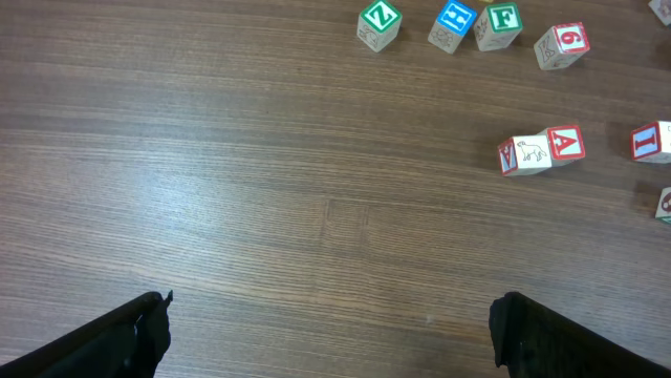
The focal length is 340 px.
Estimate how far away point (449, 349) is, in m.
0.29
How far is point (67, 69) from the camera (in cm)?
33.9
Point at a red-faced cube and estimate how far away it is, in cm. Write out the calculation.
Position in the image: (651, 137)
Opposite edges: (651, 124), (651, 162)
Apparent size = 162 - 124 = 38 px
Real size ≈ 3.4 cm
Distance = focal length · real size / apparent size = 340 · 3.4 / 38 = 30.4 cm
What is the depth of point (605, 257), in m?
0.30
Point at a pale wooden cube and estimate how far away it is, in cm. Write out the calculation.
Position in the image: (562, 45)
Opposite edges: (556, 25), (566, 66)
Apparent size = √((566 - 556)² + (66 - 25)²) = 42 px
Real size ≈ 4.0 cm
Distance = focal length · real size / apparent size = 340 · 4.0 / 42 = 32.4 cm
